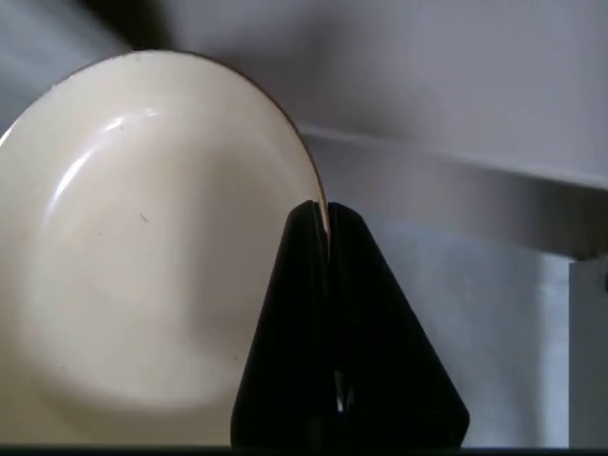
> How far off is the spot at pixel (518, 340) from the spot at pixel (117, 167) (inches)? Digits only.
26.8
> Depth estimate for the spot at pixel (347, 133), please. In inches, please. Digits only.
11.8
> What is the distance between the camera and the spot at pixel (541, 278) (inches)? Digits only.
26.7
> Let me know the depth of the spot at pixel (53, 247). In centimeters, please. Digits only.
19.1
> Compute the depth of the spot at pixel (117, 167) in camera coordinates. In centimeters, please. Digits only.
19.4
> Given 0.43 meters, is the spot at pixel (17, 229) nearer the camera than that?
yes
